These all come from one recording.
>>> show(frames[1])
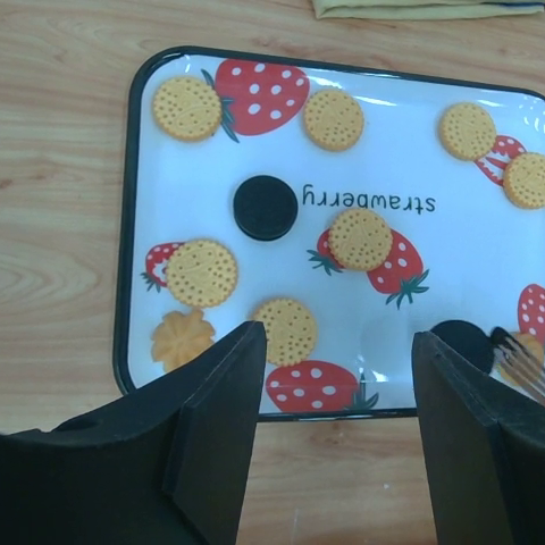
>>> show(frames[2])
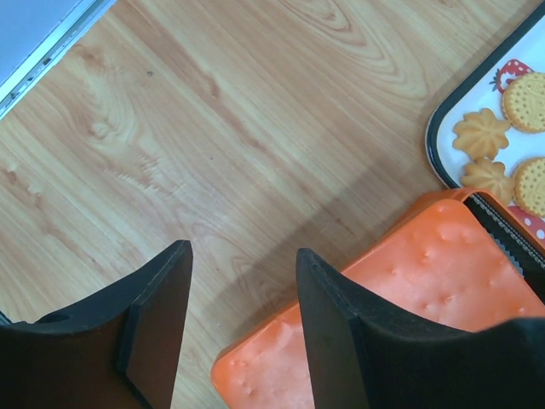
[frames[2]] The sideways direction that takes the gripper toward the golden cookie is right.
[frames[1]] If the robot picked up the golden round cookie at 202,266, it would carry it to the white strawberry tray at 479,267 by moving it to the right in the frame.
